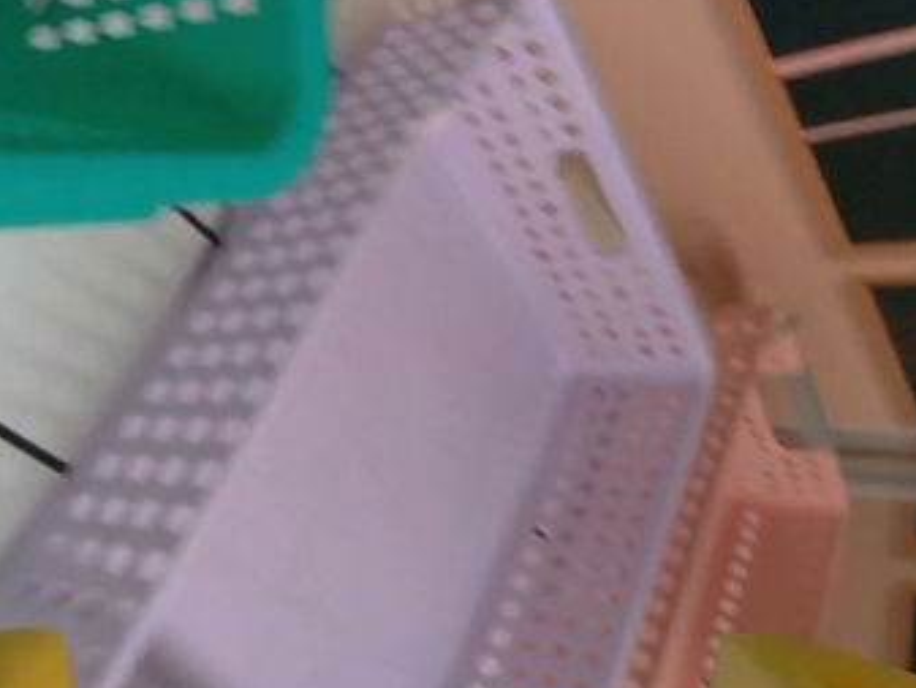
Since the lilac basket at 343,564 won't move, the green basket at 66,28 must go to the right in the image to meet it.
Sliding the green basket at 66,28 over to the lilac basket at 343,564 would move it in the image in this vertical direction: down.
